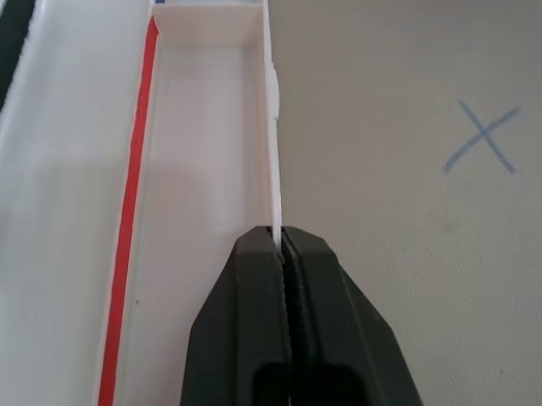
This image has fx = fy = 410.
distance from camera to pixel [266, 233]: 0.09 meters.
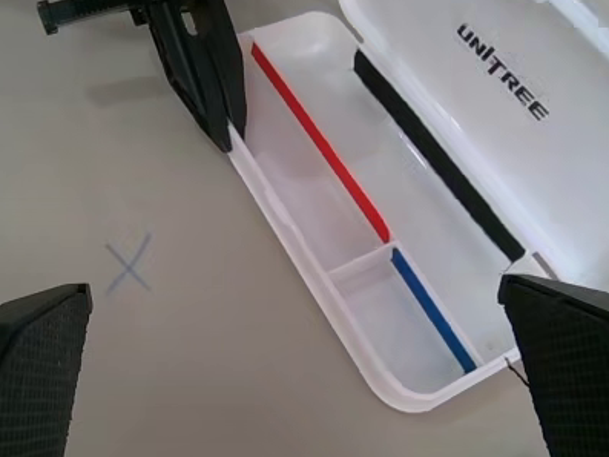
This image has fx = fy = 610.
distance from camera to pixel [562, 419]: 0.09 meters.
